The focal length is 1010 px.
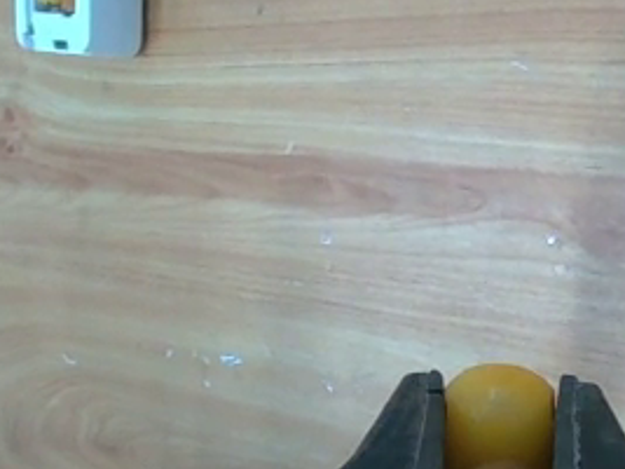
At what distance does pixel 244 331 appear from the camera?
29.9 cm

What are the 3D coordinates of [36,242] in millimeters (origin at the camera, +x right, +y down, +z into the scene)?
(-91, 4, 363)

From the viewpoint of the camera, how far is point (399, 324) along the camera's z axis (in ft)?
0.853

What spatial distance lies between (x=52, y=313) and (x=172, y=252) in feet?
0.218

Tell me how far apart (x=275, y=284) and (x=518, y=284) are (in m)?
0.080

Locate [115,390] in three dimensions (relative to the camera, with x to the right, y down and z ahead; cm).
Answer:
(-6.2, 5.1, 34.3)

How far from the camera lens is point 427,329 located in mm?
254

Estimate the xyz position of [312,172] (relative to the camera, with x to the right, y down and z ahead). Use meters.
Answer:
(0.001, -0.016, 0.275)

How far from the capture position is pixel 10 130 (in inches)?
14.41

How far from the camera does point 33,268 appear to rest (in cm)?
36.6

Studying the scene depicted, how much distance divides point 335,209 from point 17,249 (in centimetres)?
14.6

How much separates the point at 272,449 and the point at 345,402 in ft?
0.109

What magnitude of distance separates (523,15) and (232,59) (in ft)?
0.308

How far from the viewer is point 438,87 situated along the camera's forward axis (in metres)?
0.245

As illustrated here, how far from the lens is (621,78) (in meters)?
0.212

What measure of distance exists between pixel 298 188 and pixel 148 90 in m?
0.066

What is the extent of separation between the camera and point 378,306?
264mm

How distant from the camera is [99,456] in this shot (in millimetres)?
352
